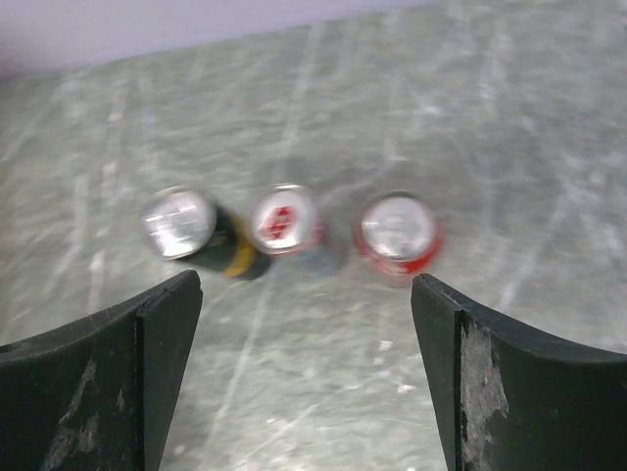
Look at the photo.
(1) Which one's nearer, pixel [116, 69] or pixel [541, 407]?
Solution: pixel [541, 407]
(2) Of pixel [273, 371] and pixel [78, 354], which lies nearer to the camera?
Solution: pixel [78, 354]
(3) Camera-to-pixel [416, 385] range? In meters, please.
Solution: 0.350 meters
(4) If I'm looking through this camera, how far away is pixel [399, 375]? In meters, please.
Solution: 0.355 meters
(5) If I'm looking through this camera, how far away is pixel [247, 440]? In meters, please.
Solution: 0.366 meters
